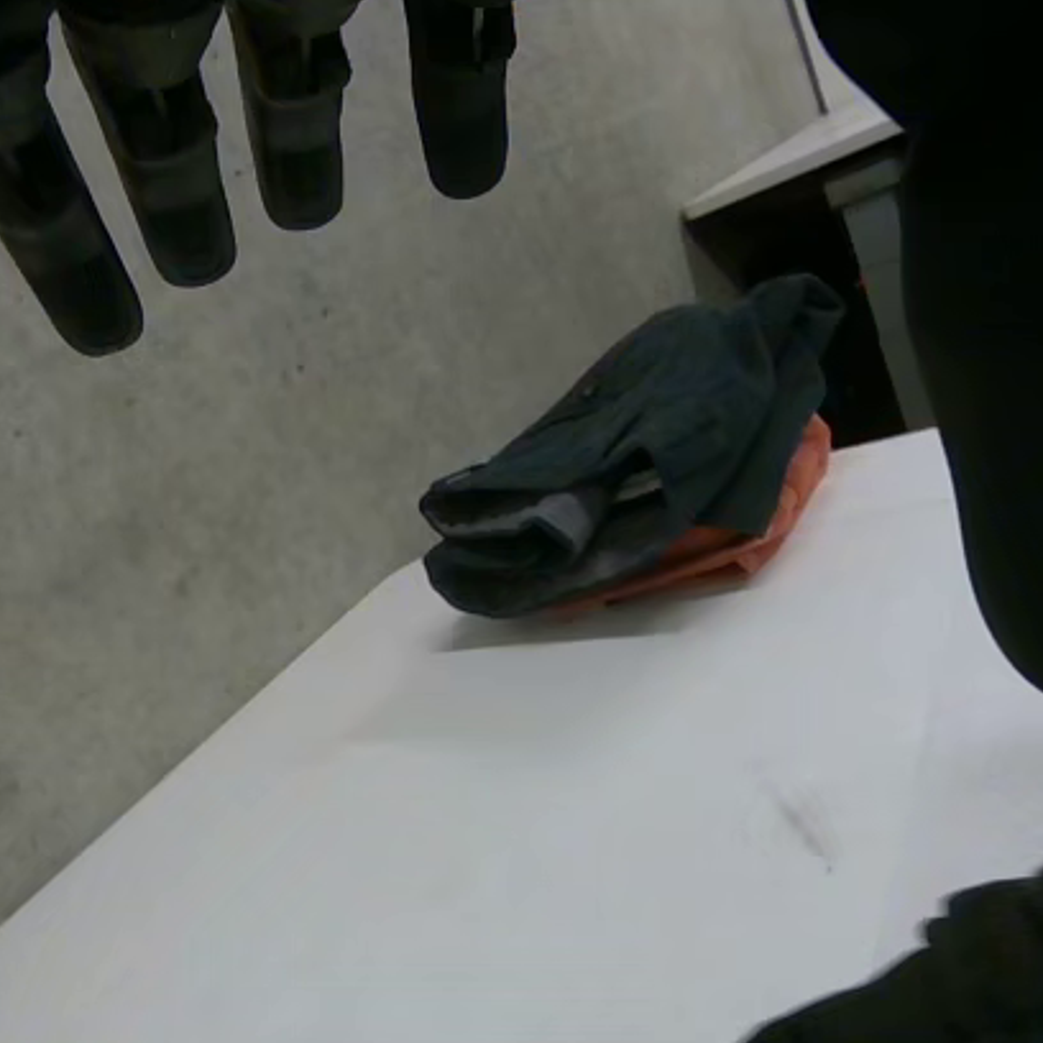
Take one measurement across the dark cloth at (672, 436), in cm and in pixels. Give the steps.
Physical size ≈ 25.7 cm
Edge pixels: (431, 521), (822, 384)
Size in the image = √((822 - 431)² + (521 - 384)²) = 414 px
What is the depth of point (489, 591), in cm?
63.8
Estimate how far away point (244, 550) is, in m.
0.837
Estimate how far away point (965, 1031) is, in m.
0.137
